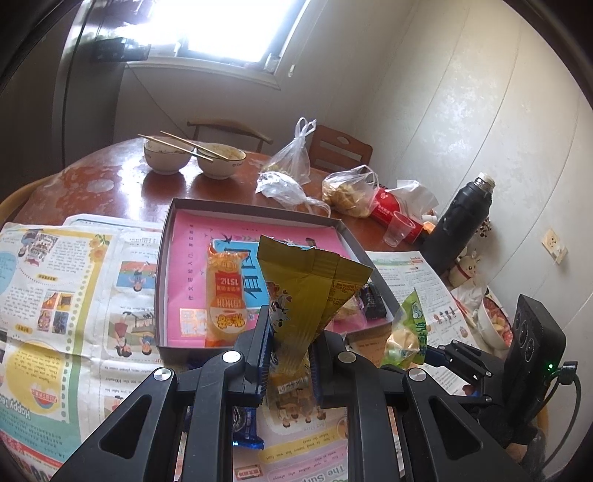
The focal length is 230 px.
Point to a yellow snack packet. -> (304, 293)
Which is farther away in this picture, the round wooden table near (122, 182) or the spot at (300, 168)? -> The spot at (300, 168).
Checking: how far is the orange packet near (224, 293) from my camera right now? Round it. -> 0.20 m.
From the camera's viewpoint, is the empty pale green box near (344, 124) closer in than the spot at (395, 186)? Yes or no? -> I can't see the empty pale green box here.
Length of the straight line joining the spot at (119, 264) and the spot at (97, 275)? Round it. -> 0.03 m.
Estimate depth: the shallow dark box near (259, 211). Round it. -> 0.36 m.
